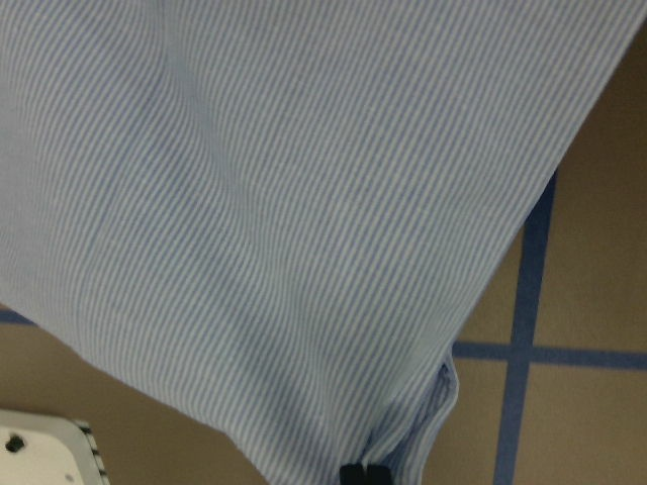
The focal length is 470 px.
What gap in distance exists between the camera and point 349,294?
15.6 cm

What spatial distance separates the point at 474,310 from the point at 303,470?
4.21 inches

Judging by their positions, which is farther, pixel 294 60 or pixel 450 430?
pixel 450 430

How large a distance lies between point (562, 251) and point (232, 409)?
5.90 inches

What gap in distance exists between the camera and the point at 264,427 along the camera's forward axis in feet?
0.540

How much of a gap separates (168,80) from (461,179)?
0.389 feet

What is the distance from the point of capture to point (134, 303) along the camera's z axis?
181mm

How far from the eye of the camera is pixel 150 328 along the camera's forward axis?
0.179m

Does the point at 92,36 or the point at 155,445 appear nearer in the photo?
the point at 92,36

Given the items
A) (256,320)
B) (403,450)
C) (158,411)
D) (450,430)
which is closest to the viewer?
(403,450)

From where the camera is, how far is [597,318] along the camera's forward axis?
0.208 m

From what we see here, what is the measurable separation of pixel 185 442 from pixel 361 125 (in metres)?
0.229

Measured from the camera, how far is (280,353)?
17.1 cm

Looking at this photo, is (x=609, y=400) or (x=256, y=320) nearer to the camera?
(x=256, y=320)

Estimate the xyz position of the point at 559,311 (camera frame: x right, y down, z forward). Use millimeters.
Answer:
(105, 32, 210)

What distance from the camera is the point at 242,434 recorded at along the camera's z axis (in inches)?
6.53

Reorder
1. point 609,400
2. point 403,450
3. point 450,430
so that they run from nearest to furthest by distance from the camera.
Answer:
point 403,450 → point 609,400 → point 450,430

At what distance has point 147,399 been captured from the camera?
0.280 metres

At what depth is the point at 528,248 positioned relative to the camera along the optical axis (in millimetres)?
202

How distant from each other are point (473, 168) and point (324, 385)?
9.0cm

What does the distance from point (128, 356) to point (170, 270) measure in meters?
0.037

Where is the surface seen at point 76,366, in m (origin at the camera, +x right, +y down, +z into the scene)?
(-0.151, 0.076, 0.284)

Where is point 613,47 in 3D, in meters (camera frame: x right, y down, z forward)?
(0.094, -0.063, 0.152)
